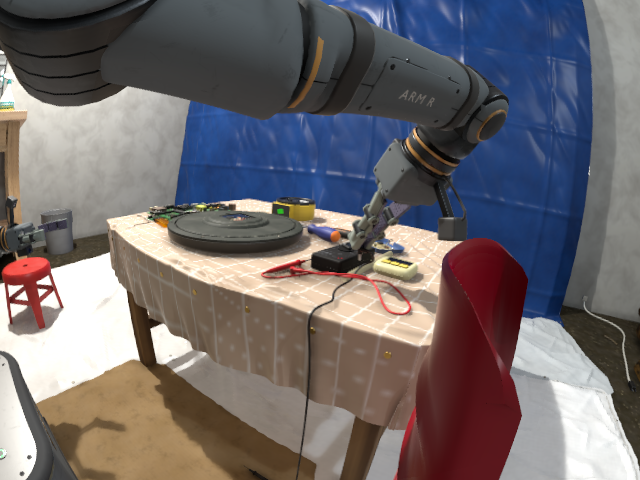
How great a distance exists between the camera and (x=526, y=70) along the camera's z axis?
1.220 metres

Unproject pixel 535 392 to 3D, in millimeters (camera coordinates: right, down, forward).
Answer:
(701, 496, 753)

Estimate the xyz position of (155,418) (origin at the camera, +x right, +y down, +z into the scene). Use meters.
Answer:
(-0.410, 0.445, 0.608)

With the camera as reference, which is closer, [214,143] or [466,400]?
[466,400]

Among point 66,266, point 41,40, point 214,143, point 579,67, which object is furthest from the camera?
point 214,143

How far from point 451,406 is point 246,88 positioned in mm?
143

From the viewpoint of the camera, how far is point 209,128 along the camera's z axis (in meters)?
2.320

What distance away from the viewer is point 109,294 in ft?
3.824

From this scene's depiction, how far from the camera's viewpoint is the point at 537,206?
4.208ft

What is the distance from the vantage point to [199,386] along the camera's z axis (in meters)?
0.759

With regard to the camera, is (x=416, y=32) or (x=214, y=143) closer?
(x=416, y=32)

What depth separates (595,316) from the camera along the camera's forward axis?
1.252m

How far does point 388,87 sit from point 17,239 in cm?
78.9

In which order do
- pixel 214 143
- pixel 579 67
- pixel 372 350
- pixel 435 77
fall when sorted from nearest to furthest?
pixel 435 77 < pixel 372 350 < pixel 579 67 < pixel 214 143

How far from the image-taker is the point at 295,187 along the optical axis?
6.569ft

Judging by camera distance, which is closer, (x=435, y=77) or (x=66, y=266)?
(x=435, y=77)

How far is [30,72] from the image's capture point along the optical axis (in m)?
0.076

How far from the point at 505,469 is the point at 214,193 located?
2.387m

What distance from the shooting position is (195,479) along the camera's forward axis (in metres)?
0.470

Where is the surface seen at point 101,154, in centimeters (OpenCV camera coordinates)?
(-167.5, -65.6, 190.7)

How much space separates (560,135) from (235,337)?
1.682 m

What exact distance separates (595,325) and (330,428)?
5.095ft

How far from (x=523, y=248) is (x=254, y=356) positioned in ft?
4.836
